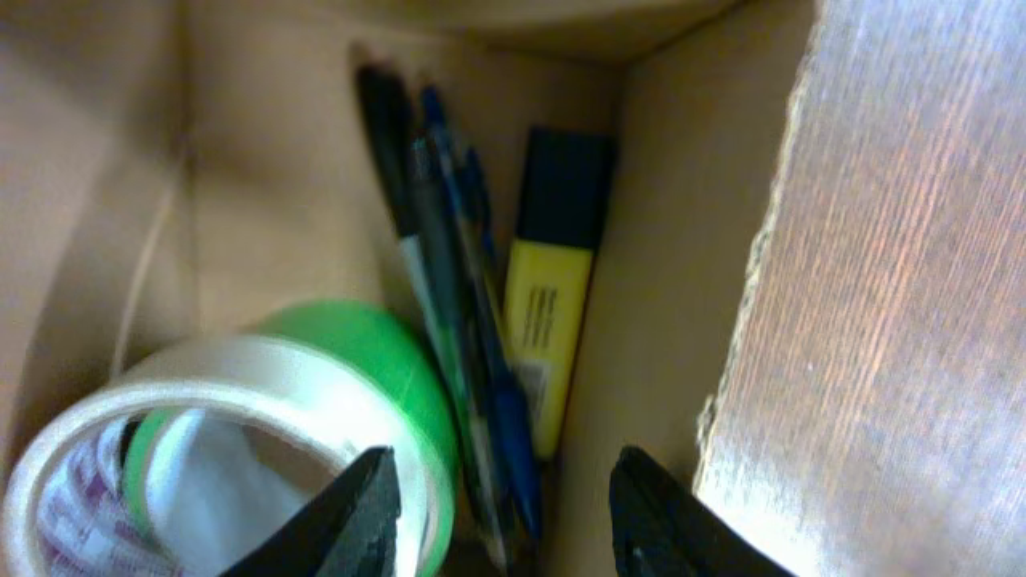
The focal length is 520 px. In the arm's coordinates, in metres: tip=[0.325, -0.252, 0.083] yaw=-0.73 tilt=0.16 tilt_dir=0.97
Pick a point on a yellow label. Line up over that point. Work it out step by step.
Yellow label: pixel (547, 279)
Spot straight below the gripper: (517, 321)
Gap right in the picture ≈ 0.009 m
Gap up in the picture ≈ 0.014 m
Picture right, in the arm's axes = (cos(yaw), sin(yaw)) = (cos(-0.73), sin(-0.73)) = (0.745, -0.667)
Picture up, in the arm's axes = (-sin(yaw), cos(yaw)) = (0.667, 0.745)
Move = gap right · picture right + gap up · picture up = 0.009 · (0.745, -0.667) + 0.014 · (0.667, 0.745) = (0.016, 0.004) m
New position = tip + move = (0.325, -0.252) + (0.016, 0.004) = (0.341, -0.248) m
Distance to move = √(0.016² + 0.004²) = 0.016 m
Lined up before moving (within 0.02 m)? 0.016 < 0.02, so yes
